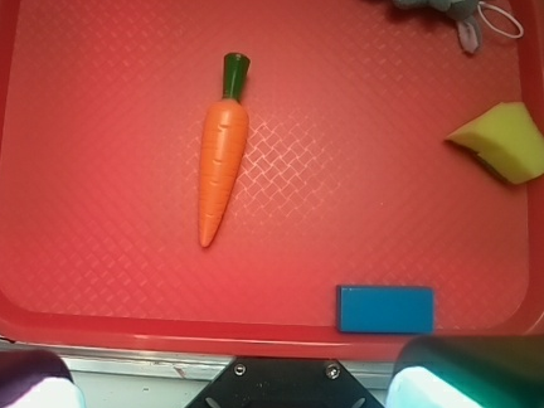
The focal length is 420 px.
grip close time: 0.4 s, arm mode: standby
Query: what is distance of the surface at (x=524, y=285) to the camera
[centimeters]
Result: 30.8 centimeters.
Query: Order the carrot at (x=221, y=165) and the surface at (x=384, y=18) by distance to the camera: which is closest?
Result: The carrot at (x=221, y=165).
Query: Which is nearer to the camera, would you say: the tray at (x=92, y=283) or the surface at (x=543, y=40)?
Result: Closer: the tray at (x=92, y=283)
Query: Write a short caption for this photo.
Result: Toy carrot on a red tray
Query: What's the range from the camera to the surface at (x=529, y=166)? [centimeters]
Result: About 29.5 centimeters from the camera.
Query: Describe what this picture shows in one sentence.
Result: A red tray holds an orange toy carrot, a blue block, a yellow object and part of a grey plush toy, with a gripper visible at the bottom edge.
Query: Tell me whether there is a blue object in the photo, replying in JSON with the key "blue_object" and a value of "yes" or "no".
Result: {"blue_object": "yes"}
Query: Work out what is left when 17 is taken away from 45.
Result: Taking 17 away from 45 leaves 28.
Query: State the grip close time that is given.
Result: The grip close time is 0.4 s.
